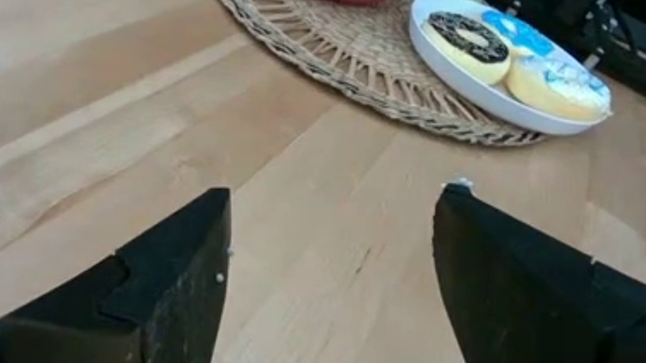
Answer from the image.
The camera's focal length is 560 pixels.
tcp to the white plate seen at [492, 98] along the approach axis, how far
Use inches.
12.6
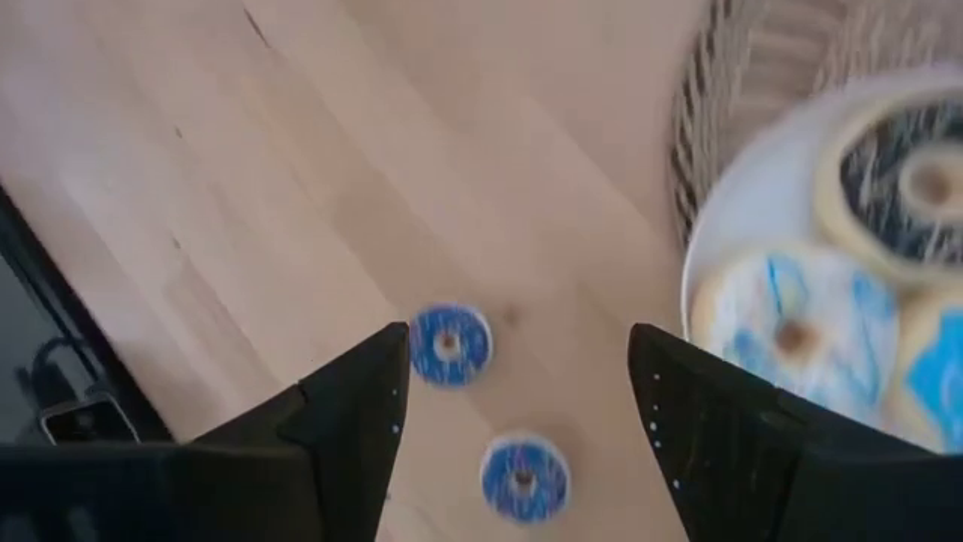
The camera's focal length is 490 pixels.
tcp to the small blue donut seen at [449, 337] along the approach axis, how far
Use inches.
5.5
